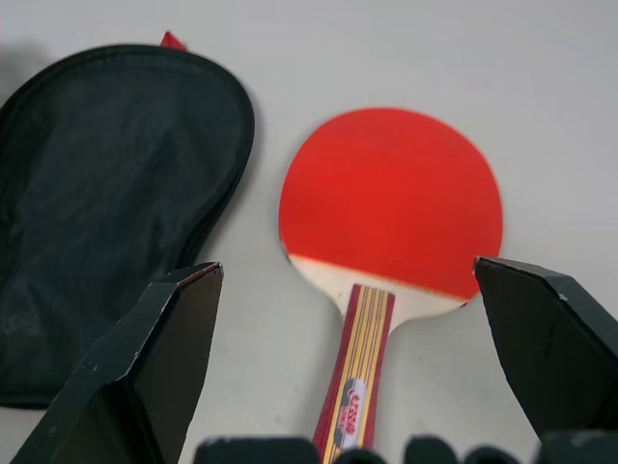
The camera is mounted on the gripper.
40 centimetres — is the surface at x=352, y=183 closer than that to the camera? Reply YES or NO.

YES

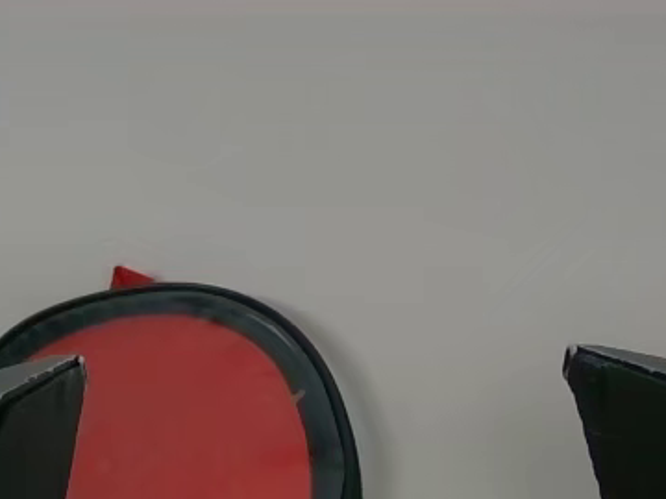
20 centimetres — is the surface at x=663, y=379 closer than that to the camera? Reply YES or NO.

YES

